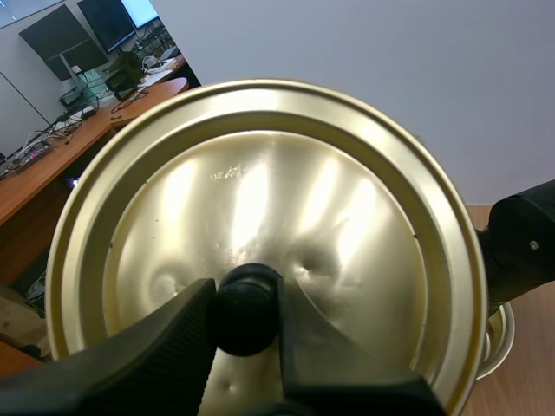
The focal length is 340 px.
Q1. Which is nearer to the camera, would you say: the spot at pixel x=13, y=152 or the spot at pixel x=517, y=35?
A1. spot at pixel x=517, y=35

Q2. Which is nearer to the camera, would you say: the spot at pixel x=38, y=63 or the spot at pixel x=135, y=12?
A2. spot at pixel x=38, y=63

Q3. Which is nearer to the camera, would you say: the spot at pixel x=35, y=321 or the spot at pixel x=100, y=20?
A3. spot at pixel x=35, y=321

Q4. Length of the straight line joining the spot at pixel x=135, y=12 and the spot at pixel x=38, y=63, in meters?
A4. 0.98

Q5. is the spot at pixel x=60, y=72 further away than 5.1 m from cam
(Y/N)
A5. N

